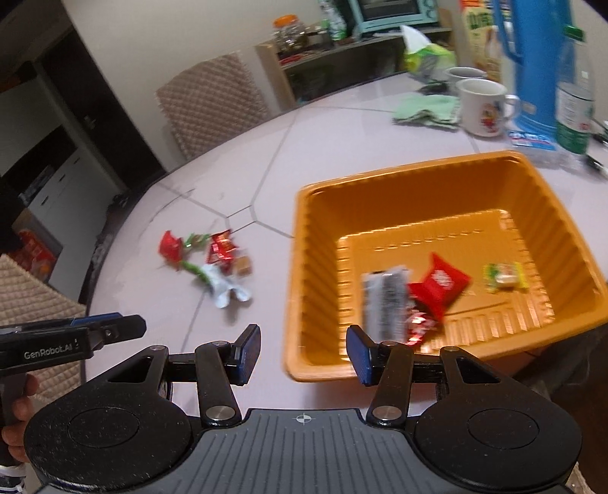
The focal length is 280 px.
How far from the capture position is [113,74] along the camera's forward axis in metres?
0.952

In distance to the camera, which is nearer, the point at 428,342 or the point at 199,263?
the point at 428,342

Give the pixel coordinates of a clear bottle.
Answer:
(574,103)

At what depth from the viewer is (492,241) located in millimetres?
262

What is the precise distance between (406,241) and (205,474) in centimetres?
30.2

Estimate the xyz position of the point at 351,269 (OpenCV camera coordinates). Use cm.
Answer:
(5.1, 0.7, 30.5)

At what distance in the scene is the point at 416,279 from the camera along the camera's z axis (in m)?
0.271

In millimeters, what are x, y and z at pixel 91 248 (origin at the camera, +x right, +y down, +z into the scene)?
(-1925, -131, 2052)

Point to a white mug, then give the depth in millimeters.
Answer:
[483, 108], 327 millimeters

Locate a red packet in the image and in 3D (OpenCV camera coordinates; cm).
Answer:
(439, 285), at (11.7, 2.0, 22.6)

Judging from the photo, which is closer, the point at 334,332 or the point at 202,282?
the point at 334,332

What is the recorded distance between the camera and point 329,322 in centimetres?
25.4

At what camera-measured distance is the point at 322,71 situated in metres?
1.261

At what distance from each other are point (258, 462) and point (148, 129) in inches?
64.44

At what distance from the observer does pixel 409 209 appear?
0.304 m

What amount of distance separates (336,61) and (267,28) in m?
0.412

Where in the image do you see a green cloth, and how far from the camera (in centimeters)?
(428, 108), 41.2 centimeters

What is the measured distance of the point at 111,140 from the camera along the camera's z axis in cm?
233.3

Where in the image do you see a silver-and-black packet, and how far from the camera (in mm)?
(386,304), 237 mm

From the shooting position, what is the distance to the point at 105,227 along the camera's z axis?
2.286 metres

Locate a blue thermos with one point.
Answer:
(540, 65)

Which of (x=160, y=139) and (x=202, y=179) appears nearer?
(x=202, y=179)

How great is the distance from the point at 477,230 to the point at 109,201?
10.731ft
